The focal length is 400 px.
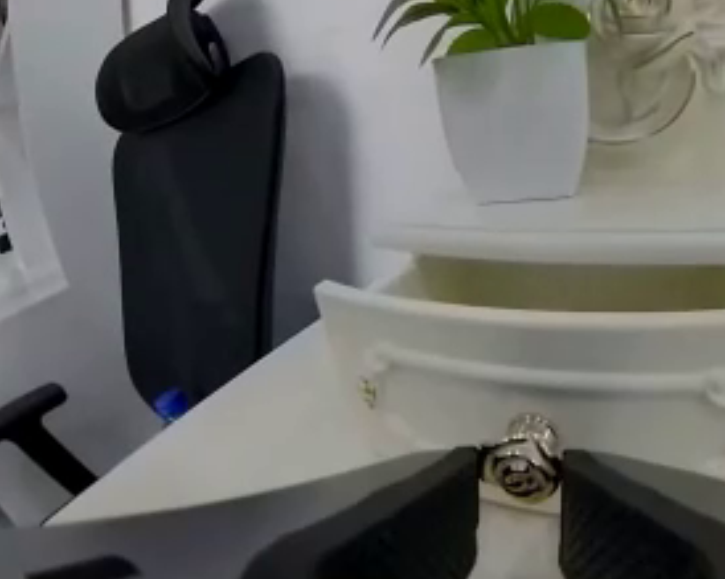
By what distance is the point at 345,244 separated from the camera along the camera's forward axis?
1.741 feet

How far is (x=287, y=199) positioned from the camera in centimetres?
58.2

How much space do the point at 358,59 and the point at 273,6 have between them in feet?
0.57

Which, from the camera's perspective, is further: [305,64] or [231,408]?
[305,64]

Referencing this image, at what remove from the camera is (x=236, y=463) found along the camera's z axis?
8.58 inches

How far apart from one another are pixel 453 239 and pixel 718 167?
0.17 metres

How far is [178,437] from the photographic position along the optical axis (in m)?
0.25

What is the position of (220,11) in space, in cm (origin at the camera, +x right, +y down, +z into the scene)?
(-24.1, -39.9, 55.6)

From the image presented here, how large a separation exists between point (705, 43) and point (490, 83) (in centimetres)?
14.1

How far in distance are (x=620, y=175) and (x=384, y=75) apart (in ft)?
0.93

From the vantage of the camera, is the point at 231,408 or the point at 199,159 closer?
the point at 231,408

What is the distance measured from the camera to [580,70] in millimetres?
130

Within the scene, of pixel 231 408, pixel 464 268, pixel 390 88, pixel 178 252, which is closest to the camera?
pixel 464 268

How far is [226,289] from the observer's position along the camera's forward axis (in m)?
0.48

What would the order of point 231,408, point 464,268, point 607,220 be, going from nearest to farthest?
point 607,220 → point 464,268 → point 231,408

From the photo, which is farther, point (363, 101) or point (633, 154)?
point (363, 101)

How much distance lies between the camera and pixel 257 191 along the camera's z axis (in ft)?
1.40

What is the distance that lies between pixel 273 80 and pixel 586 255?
15.08 inches

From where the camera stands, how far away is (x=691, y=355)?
0.08 meters

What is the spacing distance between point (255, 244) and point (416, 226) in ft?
0.98

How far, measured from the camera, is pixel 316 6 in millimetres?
424

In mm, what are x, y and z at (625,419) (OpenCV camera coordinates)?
(72, 40, 96)

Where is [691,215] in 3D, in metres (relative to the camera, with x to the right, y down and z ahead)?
(0.117, -0.027, 0.110)
